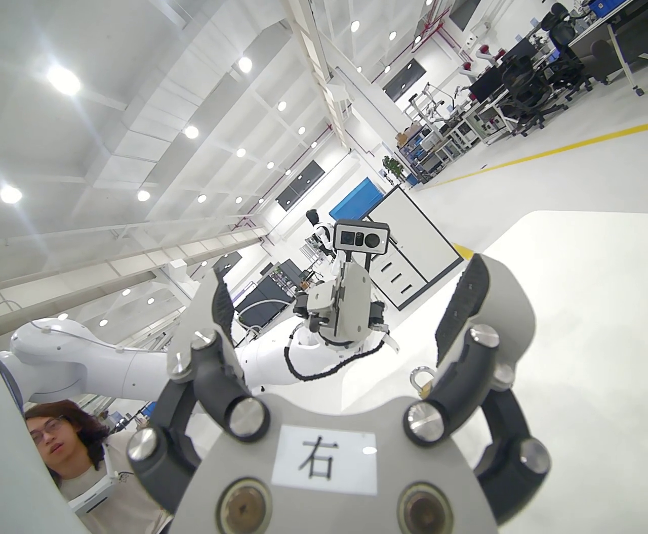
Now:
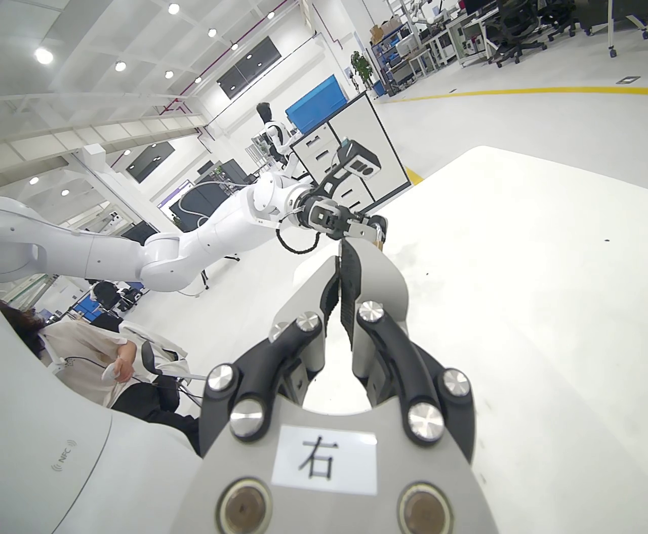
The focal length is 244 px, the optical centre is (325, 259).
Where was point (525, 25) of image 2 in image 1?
[539, 95]
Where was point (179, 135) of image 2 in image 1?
[246, 245]
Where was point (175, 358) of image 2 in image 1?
hidden
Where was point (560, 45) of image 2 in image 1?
[581, 101]
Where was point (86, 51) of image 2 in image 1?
[175, 191]
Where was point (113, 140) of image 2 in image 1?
[193, 255]
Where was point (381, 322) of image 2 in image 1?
moved
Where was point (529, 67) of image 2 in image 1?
[556, 128]
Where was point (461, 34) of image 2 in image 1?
[479, 119]
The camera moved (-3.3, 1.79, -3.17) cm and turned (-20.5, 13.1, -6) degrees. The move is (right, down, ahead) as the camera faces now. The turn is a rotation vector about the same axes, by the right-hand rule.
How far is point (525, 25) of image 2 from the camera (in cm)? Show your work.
Same point in image 1: (539, 95)
Lens distortion: too large to triangulate
Depth by eye ≈ 284.7 cm
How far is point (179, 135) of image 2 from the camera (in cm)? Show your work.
Same point in image 1: (246, 245)
Lens distortion: too large to triangulate
Depth by eye ≈ 559.1 cm
